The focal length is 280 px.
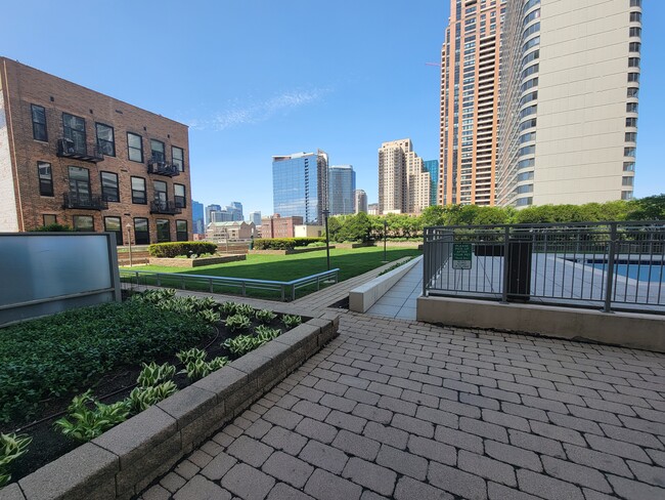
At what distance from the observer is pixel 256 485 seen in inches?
78.6

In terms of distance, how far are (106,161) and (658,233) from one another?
93.9 feet

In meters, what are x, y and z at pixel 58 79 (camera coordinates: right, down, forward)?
(-18.26, -11.36, 18.86)

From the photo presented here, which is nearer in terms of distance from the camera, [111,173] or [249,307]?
[249,307]

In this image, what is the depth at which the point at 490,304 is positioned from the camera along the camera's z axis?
15.7ft

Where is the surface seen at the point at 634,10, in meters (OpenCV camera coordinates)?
(49.20, -38.87, 46.00)

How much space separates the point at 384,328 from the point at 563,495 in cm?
337

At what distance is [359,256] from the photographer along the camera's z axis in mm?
21516

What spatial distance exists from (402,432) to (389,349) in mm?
1775

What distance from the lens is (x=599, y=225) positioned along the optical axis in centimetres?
423

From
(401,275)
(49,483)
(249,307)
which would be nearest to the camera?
(49,483)

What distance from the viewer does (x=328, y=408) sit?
2.84 metres

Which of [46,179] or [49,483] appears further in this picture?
[46,179]

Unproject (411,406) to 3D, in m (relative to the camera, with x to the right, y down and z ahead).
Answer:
(0.79, 1.56, 2.82)

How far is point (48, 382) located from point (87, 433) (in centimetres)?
119

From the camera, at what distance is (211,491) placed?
6.38 ft

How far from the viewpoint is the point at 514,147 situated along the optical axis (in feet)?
212

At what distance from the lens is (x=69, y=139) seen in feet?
63.3

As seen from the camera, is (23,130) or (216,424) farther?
(23,130)

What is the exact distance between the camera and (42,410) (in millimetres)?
2580

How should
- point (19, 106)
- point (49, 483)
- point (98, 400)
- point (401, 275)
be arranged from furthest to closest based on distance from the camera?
point (19, 106) > point (401, 275) > point (98, 400) > point (49, 483)

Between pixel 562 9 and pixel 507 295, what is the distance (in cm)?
7401

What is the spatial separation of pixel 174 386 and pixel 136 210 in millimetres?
25581
